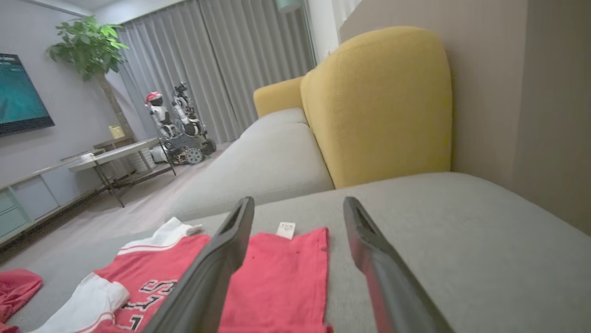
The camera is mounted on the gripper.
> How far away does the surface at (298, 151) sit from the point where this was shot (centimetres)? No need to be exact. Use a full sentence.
The depth of the surface at (298, 151) is 95 cm.
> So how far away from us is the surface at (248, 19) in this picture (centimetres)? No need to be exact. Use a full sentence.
The surface at (248, 19) has a depth from the camera of 317 cm.
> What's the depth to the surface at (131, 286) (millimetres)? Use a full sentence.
Measured from the camera, the surface at (131, 286) is 350 mm away.
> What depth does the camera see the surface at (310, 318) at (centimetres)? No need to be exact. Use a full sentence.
Along the camera's viewing axis, the surface at (310, 318) is 24 cm out.
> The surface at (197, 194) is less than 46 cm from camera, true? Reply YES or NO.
NO
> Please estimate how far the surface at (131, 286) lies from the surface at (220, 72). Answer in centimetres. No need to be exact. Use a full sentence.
A straight line from the surface at (131, 286) to the surface at (220, 72) would be 370 cm long.
